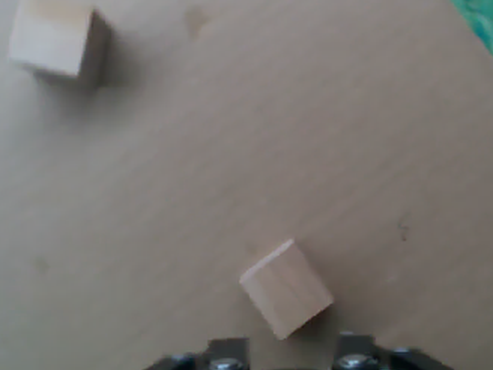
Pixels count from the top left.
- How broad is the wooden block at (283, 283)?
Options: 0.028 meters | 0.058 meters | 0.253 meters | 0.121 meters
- 0.028 meters
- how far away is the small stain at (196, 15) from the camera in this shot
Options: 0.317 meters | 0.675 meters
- 0.317 meters
